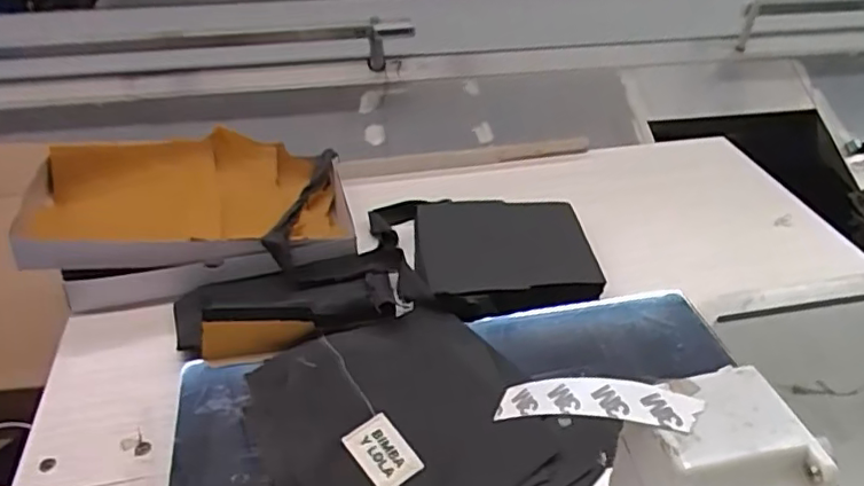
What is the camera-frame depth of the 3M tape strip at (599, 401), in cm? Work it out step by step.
Opposite edges: (502, 396), (704, 409)
Real span across the view ≈ 6.7 cm
Apparent span = sqrt((704 - 502)^2 + (409 - 396)^2) = 202 px
Focal length ≈ 660 px
Distance from the camera = focal length * real span / apparent span = 660 * 6.7 / 202 = 21.9 cm
